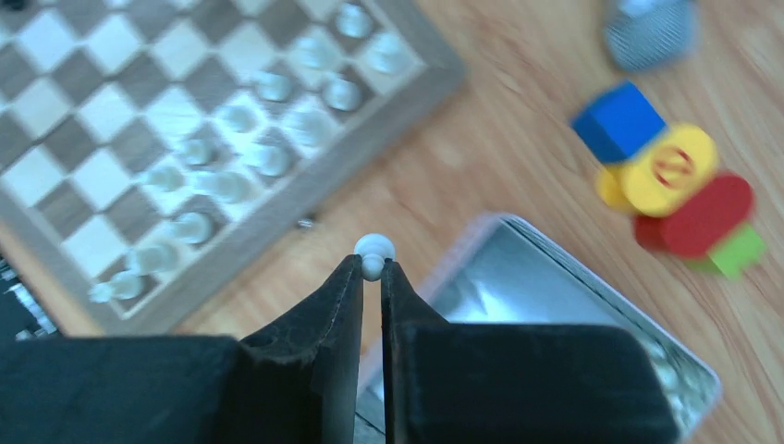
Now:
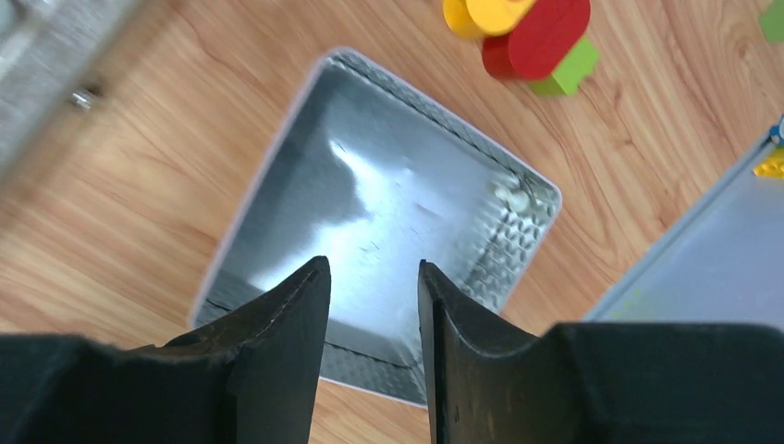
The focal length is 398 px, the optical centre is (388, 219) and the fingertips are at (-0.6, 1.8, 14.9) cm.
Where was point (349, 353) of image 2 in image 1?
out of view
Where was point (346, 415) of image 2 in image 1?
out of view
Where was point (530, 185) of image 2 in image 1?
[677, 359]
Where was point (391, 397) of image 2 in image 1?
out of view
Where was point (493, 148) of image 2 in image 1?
[635, 314]
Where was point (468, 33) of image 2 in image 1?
[621, 208]
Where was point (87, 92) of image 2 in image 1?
[308, 218]
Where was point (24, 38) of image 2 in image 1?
[289, 179]
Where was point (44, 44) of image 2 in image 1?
[298, 184]
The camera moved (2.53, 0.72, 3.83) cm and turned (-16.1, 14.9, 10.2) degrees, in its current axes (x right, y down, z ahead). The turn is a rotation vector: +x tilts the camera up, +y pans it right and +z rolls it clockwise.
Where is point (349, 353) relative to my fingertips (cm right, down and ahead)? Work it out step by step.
Match in image 1: out of view, so can't triangulate
Depth ≈ 28.2 cm
Right of the camera = (x - centre x) * depth / focal length = (349 - 388) * 28.2 / 398 = -2.8 cm
Down from the camera = (y - centre y) * depth / focal length = (353 - 219) * 28.2 / 398 = 9.5 cm
Offset = (right, down, depth) - fingertips = (-2.8, 9.5, 28.2) - (-0.6, 1.8, 14.9) = (-2.2, 7.7, 13.3) cm
Between the fingers? no
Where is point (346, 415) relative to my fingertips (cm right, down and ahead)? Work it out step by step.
Match in image 1: out of view, so can't triangulate
Depth ≈ 31.1 cm
Right of the camera = (x - centre x) * depth / focal length = (346 - 388) * 31.1 / 398 = -3.3 cm
Down from the camera = (y - centre y) * depth / focal length = (415 - 219) * 31.1 / 398 = 15.3 cm
Offset = (right, down, depth) - fingertips = (-3.3, 15.3, 31.1) - (-0.6, 1.8, 14.9) = (-2.7, 13.5, 16.2) cm
Between the fingers? no
